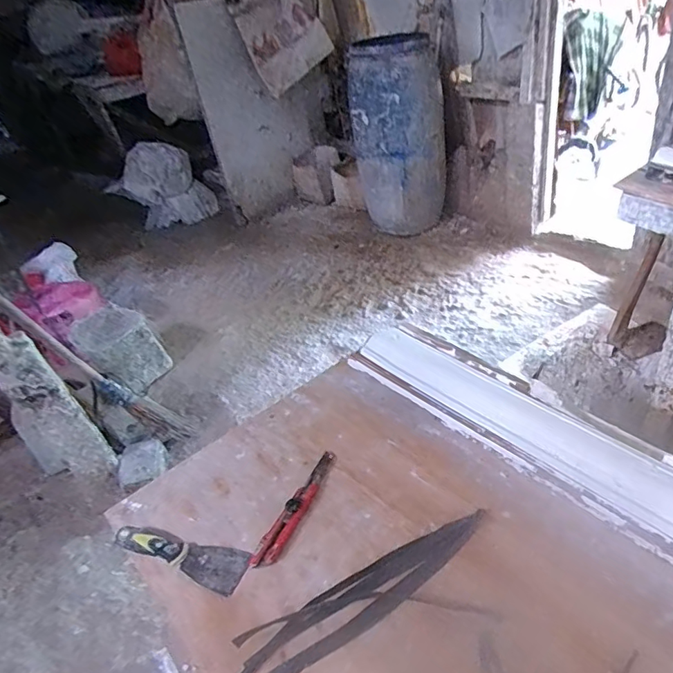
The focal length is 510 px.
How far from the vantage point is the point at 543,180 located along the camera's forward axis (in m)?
2.549

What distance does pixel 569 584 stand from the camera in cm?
52.0

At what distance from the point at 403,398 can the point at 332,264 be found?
209.1cm

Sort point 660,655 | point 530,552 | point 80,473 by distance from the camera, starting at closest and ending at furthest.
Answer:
point 660,655 → point 530,552 → point 80,473

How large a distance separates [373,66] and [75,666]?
8.359 feet

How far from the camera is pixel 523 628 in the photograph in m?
0.496

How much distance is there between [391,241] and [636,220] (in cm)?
173.6

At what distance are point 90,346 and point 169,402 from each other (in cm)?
43.1

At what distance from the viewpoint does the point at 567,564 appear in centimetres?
54.0

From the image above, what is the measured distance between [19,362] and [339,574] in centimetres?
130.2

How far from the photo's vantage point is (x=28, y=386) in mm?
1626

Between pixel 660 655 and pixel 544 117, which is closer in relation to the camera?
pixel 660 655

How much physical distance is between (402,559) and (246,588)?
0.633 feet

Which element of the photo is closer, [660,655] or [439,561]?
[660,655]

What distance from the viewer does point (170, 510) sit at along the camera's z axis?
722mm

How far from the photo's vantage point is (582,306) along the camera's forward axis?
2222 mm

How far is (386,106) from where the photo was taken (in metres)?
2.558

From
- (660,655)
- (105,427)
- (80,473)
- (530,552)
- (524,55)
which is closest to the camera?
(660,655)

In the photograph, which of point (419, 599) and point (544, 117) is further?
point (544, 117)

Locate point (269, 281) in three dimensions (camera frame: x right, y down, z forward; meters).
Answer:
(-0.339, -0.275, 2.876)

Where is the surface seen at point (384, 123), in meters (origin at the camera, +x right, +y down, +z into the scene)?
(0.256, -1.016, 2.606)

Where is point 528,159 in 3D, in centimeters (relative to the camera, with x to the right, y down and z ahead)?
(96.8, -86.7, 254.1)

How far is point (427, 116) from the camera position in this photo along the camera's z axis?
8.586 feet
